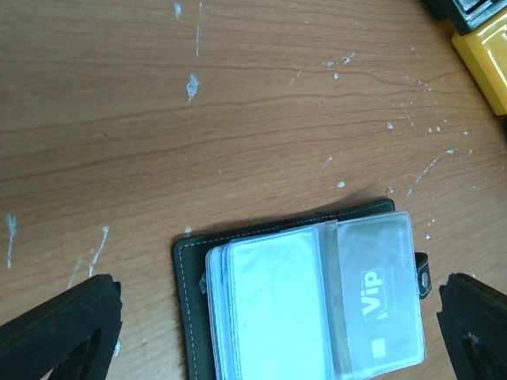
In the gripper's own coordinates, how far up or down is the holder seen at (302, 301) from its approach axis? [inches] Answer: down 2.6 inches
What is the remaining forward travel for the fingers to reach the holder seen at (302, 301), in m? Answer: approximately 0.063 meters
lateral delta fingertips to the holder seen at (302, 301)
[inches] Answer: right 0.5 inches
